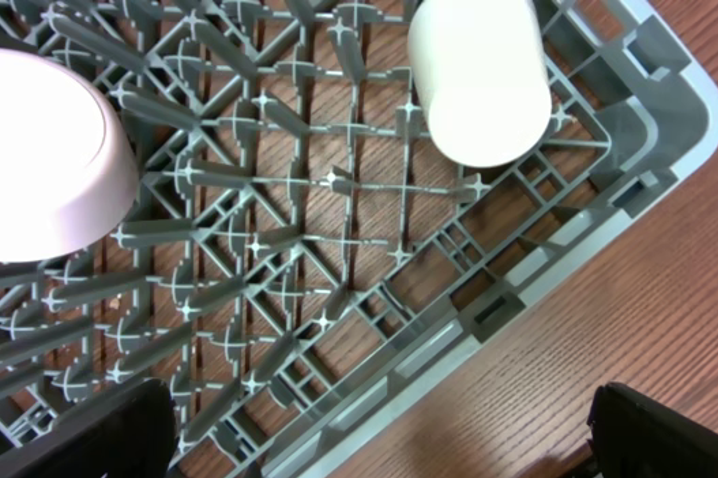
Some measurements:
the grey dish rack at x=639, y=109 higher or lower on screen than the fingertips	higher
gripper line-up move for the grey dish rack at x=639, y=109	right: 14.3 cm, up: 3.7 cm
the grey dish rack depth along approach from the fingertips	18.5 cm
